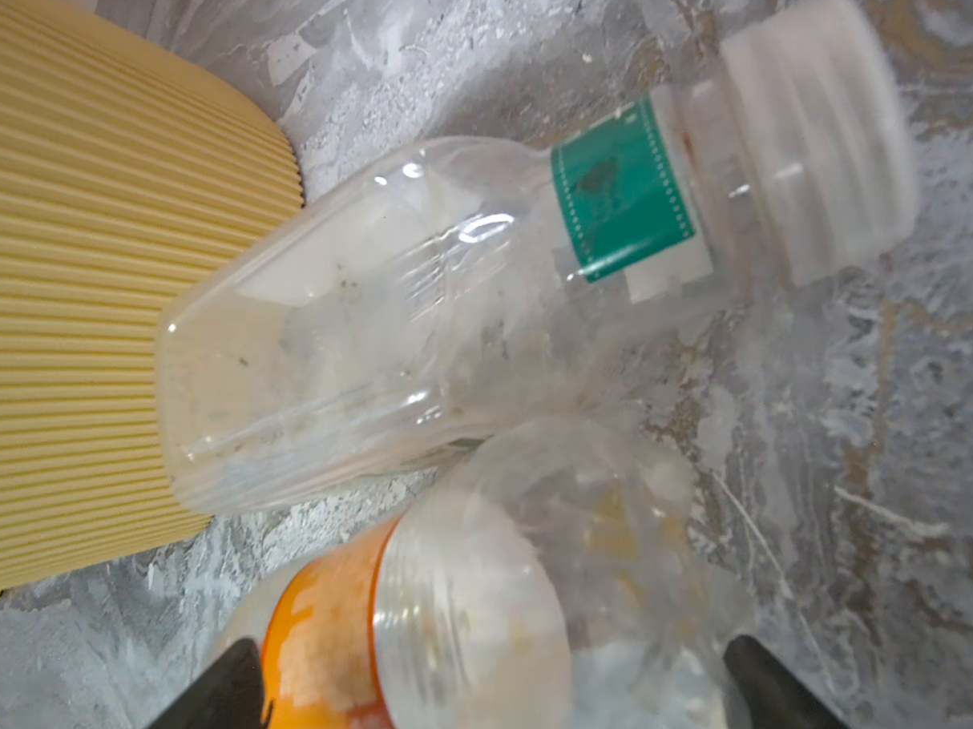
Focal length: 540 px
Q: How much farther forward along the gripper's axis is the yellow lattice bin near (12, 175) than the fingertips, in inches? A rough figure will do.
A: Roughly 3 in
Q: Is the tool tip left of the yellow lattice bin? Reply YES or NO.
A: NO
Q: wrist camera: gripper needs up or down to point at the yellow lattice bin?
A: Up
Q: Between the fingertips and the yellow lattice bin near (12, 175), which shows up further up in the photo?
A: The yellow lattice bin near (12, 175)
